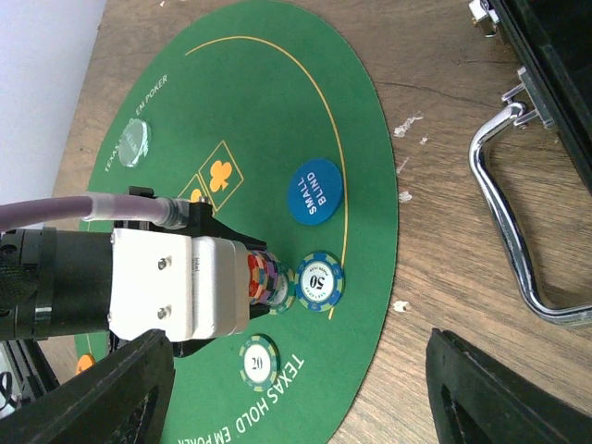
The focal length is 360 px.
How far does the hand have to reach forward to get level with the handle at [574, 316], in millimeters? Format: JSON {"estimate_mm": 49}
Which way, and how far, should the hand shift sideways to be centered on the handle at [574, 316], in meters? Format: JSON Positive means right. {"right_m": 0.115}
